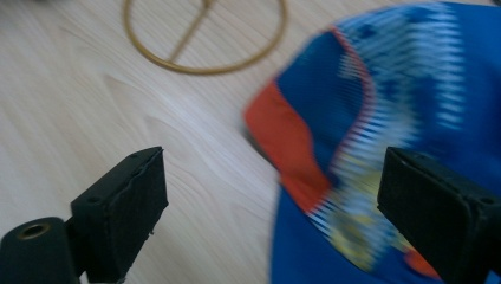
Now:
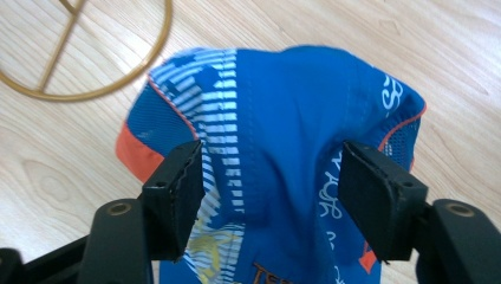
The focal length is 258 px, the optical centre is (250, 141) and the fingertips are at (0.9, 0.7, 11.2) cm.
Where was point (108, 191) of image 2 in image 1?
[221, 154]
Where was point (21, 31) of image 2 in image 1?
[160, 17]
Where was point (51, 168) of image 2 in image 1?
[172, 128]
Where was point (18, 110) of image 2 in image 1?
[148, 76]
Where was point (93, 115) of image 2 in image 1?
[215, 88]
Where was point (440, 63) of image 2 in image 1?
out of view
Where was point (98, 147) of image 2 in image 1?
[217, 115]
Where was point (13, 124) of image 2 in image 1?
[143, 87]
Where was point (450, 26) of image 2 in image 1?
out of view
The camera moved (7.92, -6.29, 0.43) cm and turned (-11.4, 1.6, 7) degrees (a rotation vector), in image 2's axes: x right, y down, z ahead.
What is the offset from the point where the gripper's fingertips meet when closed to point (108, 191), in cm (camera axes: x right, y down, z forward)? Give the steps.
Same point in image 1: (221, 154)
Lens distortion: small
With the camera's turn undone = (221, 154) rotated by (11.4, -1.6, -7) degrees = (212, 106)
Shift in x = 212 - 108 = 104 px
Pixels from centre = 212 - 250 = -38 px
Depth = (focal length × move right - pixels from centre × move ahead) / shift = (258 × 7.92 - (-38) × 0.43) / 104 = (2043.36 - (-16.34)) / 104 = 2059.7 / 104 = 19.8 cm
Right of the camera = (x - centre x) × depth / focal length = (108 - 250) × 19.8 / 258 = -10.9 cm
Down from the camera = (y - centre y) × depth / focal length = (191 - 141) × 19.8 / 258 = 3.8 cm
From the fingertips = (right, down, depth) - fingertips = (-10.9, 3.8, 19.8) - (0.9, 0.7, 11.2) = (-11.8, 3.1, 8.6) cm
Between the fingers? no
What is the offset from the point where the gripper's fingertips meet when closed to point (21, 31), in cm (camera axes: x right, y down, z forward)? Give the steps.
Same point in image 1: (160, 17)
Lens distortion: small
With the camera's turn undone = (160, 17) rotated by (11.4, -1.6, -7) degrees = (120, -41)
Shift in x = 120 - 21 = 99 px
Pixels from centre = 120 - 250 = -130 px
Depth = (focal length × move right - pixels from centre × move ahead) / shift = (258 × 7.92 - (-130) × 0.43) / 99 = (2043.36 - (-55.9)) / 99 = 2099.26 / 99 = 21.2 cm
Right of the camera = (x - centre x) × depth / focal length = (21 - 250) × 21.2 / 258 = -18.8 cm
Down from the camera = (y - centre y) × depth / focal length = (31 - 141) × 21.2 / 258 = -9.0 cm
From the fingertips = (right, down, depth) - fingertips = (-18.8, -9.0, 21.2) - (0.9, 0.7, 11.2) = (-19.7, -9.7, 10.0) cm
Between the fingers? no
